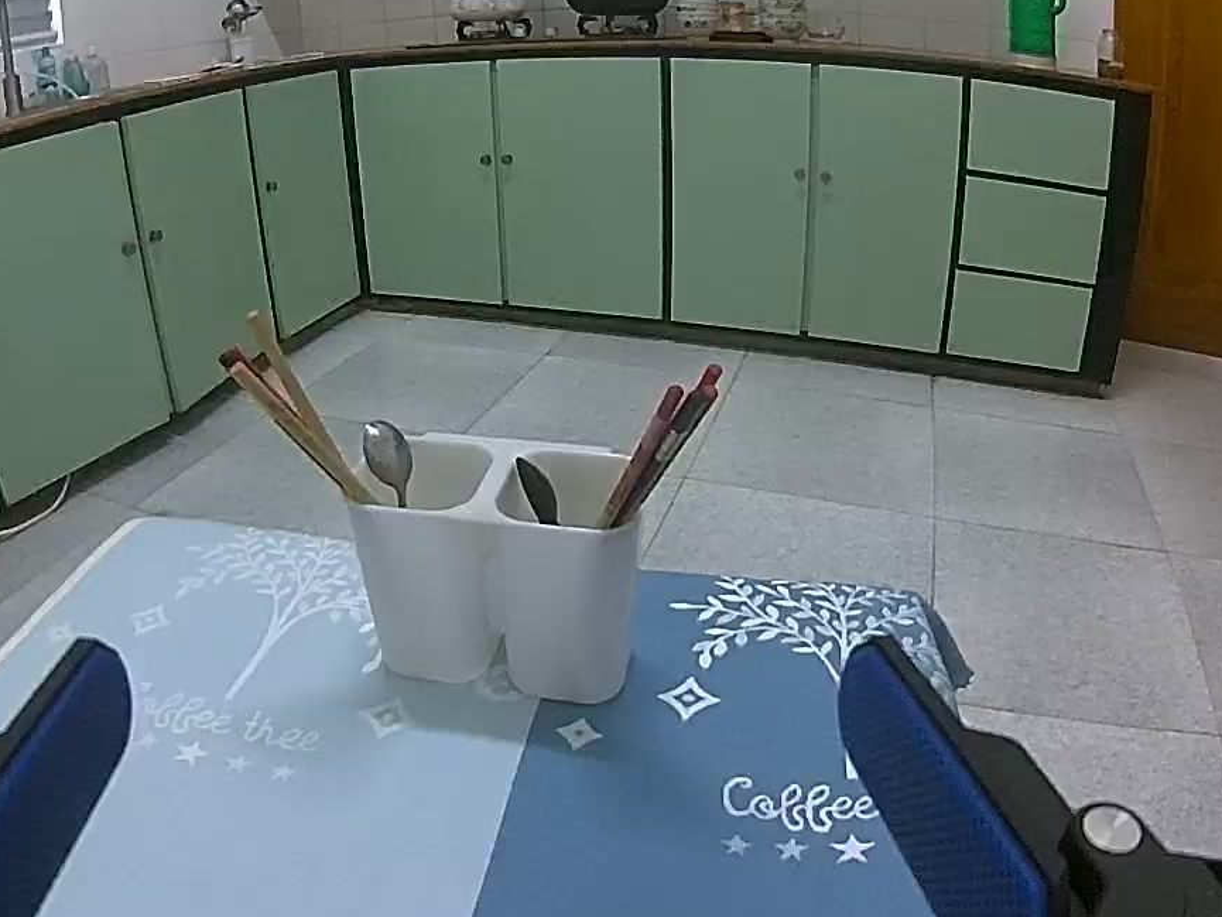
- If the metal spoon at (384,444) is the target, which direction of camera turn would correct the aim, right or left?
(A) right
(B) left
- B
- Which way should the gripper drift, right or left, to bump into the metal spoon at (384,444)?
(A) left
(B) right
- A
